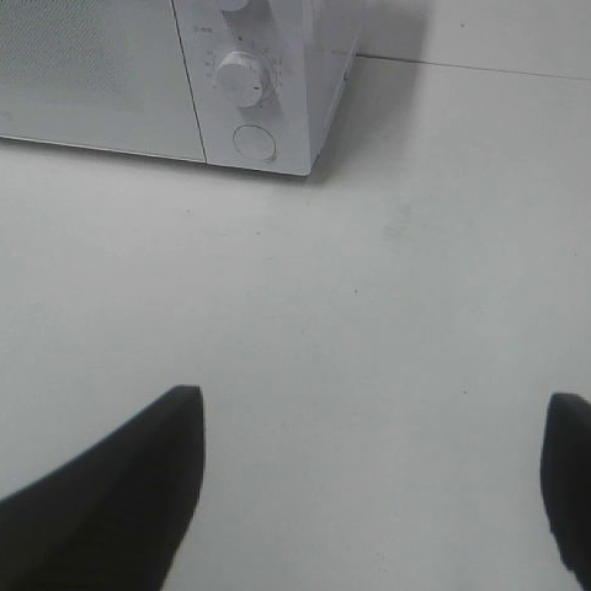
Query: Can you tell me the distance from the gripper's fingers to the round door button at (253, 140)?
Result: 42.9 cm
